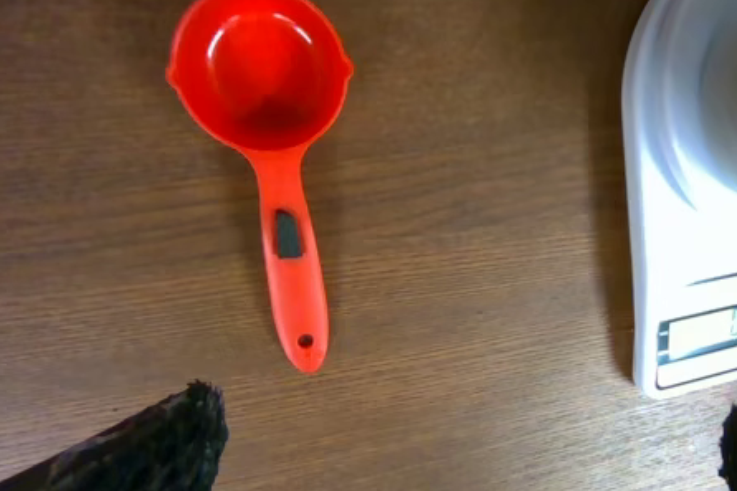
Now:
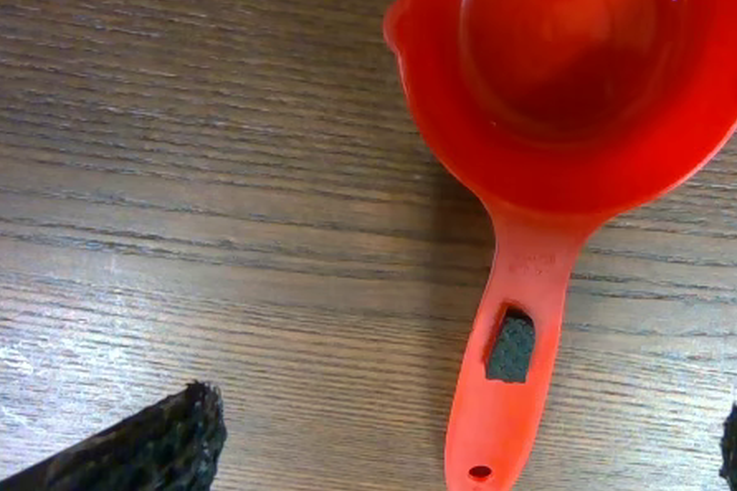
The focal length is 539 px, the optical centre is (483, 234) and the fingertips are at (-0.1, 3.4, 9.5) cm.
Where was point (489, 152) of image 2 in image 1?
[241, 132]
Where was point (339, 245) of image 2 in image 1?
[177, 217]
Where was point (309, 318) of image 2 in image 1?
[169, 269]
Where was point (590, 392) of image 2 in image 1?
[354, 270]
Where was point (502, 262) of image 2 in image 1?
[263, 185]
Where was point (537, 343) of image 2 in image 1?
[299, 226]
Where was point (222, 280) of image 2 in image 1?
[106, 258]
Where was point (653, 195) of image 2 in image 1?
[325, 127]
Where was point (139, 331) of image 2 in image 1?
[54, 309]
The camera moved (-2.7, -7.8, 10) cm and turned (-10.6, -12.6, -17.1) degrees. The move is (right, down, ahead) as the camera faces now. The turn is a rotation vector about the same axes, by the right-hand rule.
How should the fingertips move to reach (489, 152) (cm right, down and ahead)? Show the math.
Match in image 1: (241, 132)
Lens distortion: small
Without the rotation = (241, 132) rotated by (10.6, 12.6, 17.1) degrees = (415, -16)
Shift in y = -16 − 152 = -168 px
Pixels from centre = -16 − 234 = -250 px
Depth = (focal length × move down − pixels from centre × move ahead) / shift = (539 × (-7.8) − (-250) × 10) / (-168) = (-4204.2 − (-2500)) / (-168) = -1704.2 / (-168) = 10.1 cm
Right of the camera = (x − centre x) × depth / focal length = (489 − 483) × 10.1 / 539 = 0.1 cm
Down from the camera = (y − centre y) × depth / focal length = (152 − 234) × 10.1 / 539 = -1.5 cm
Offset = (right, down, depth) − fingertips = (0.1, -1.5, 10.1) − (-0.1, 3.4, 9.5) = (0.2, -4.9, 0.6) cm
Between the fingers? no
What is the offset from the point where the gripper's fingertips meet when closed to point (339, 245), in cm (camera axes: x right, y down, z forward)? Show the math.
Match in image 1: (177, 217)
Lens distortion: small
Without the rotation = (177, 217) rotated by (10.6, 12.6, 17.1) degrees = (340, 54)
Shift in y = 54 − 245 = -191 px
Pixels from centre = 54 − 234 = -180 px
Depth = (focal length × move down − pixels from centre × move ahead) / shift = (539 × (-7.8) − (-180) × 10) / (-191) = (-4204.2 − (-1800)) / (-191) = -2404.2 / (-191) = 12.6 cm
Right of the camera = (x − centre x) × depth / focal length = (339 − 483) × 12.6 / 539 = -3.4 cm
Down from the camera = (y − centre y) × depth / focal length = (245 − 234) × 12.6 / 539 = 0.3 cm
Offset = (right, down, depth) − fingertips = (-3.4, 0.3, 12.6) − (-0.1, 3.4, 9.5) = (-3.3, -3.1, 3.1) cm
Between the fingers? no
